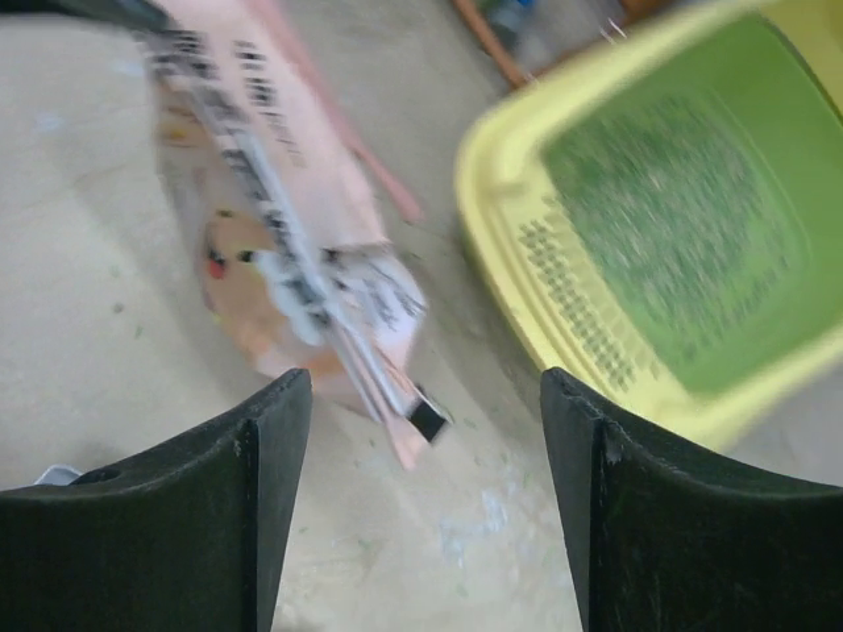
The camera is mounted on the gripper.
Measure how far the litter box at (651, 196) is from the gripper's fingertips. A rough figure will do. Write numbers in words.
Fifteen inches.
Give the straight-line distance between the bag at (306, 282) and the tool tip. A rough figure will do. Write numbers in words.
Four inches.
